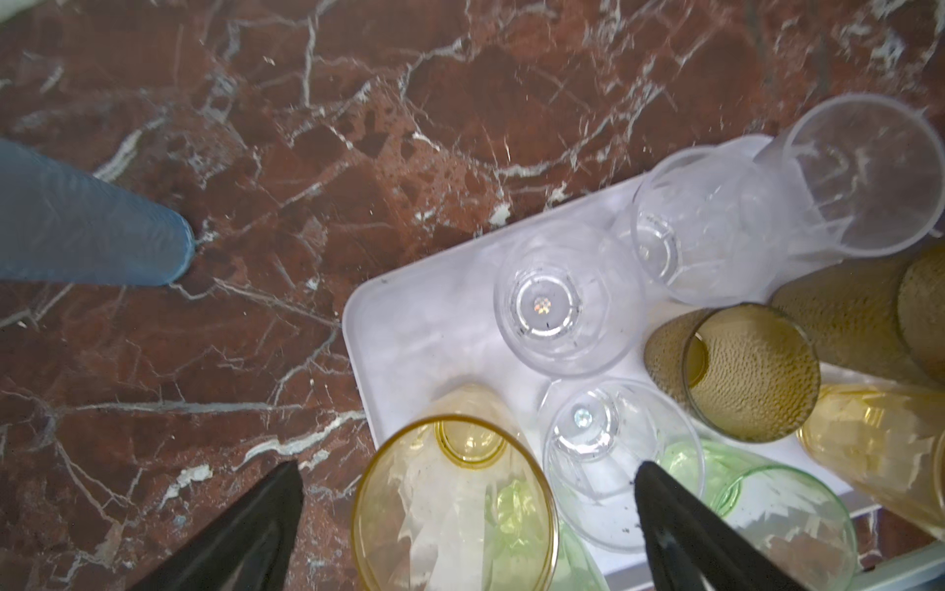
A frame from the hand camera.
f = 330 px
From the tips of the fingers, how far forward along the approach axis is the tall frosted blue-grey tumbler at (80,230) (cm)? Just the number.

15.1

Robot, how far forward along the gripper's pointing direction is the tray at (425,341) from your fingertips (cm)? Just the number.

17.1

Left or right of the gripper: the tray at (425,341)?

left

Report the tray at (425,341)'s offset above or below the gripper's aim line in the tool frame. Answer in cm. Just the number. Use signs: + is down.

7.0

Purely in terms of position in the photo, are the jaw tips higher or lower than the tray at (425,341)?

lower

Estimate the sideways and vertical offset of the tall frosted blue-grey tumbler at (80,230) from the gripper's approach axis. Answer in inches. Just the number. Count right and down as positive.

[-9.9, -1.0]

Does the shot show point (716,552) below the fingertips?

yes

